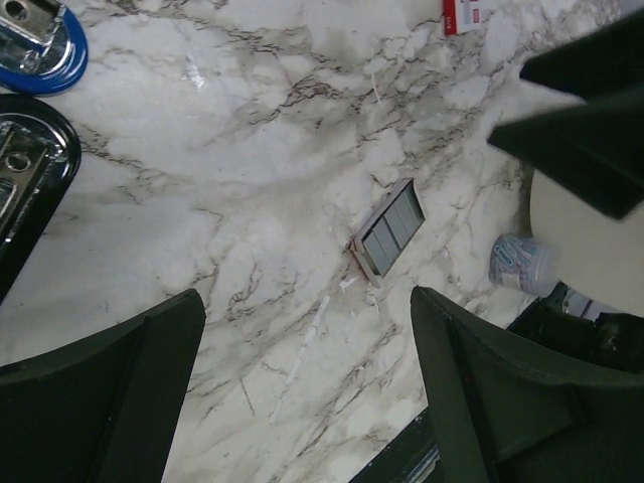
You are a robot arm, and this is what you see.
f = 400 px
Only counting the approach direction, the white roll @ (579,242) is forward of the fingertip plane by 0.19 metres.
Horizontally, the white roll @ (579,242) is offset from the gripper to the right.
